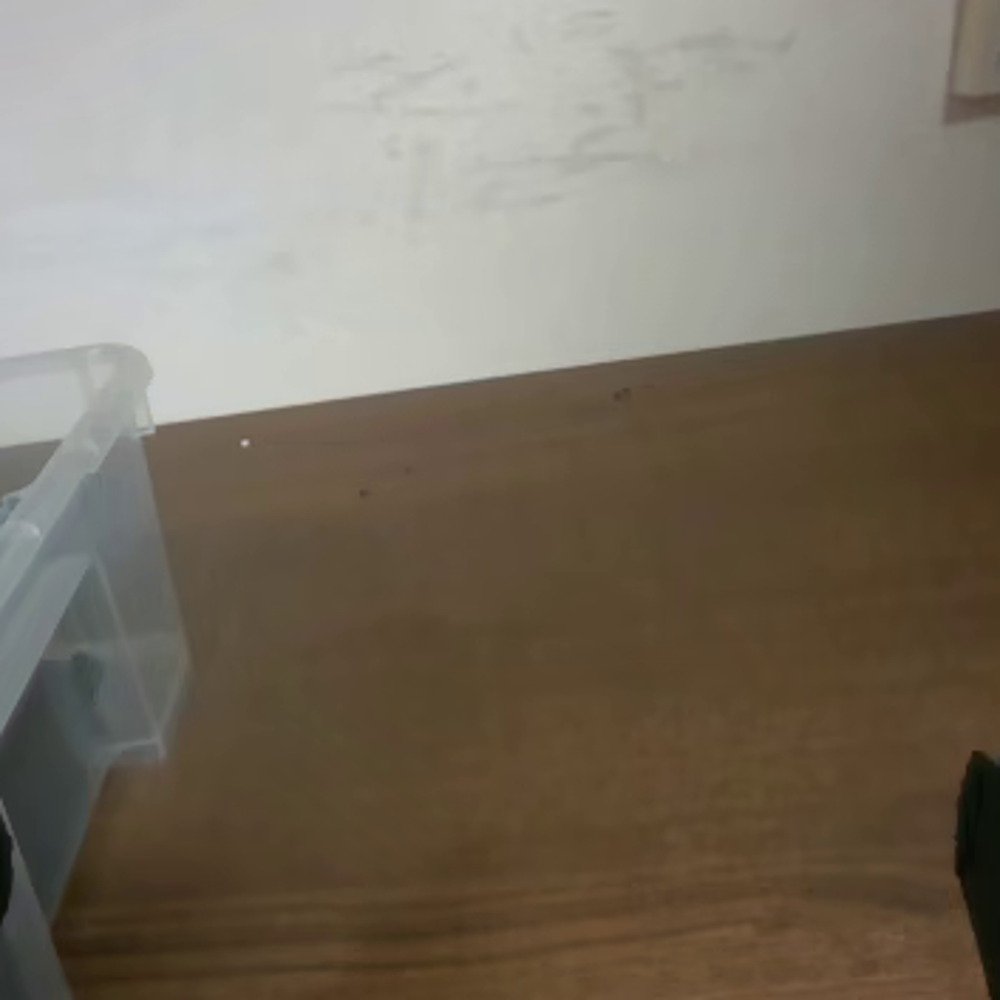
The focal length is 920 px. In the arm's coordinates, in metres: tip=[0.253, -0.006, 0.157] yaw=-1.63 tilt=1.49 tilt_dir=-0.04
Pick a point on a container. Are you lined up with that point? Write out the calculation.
Container: pixel (18, 658)
Spot straight below the gripper: below the picture
Error right in the picture ≈ -0.109 m
Error up in the picture ≈ 0.104 m
Picture right, in the arm's axes = (cos(yaw), sin(yaw)) = (cos(-1.63), sin(-1.63)) = (-0.059, -0.998)
Picture up, in the arm's axes = (-sin(yaw), cos(yaw)) = (0.998, -0.059)
Move = error right × picture right + error up × picture up = -0.109 × (-0.059, -0.998) + 0.104 × (0.998, -0.059) = (0.110, 0.103) m
New position = tip + move = (0.253, -0.006) + (0.110, 0.103) = (0.363, 0.097) m
Length of the move = √(0.110² + 0.103²) = 0.151 m
Lined up (within 0.02 m)? 0.151 ≥ 0.02, so no
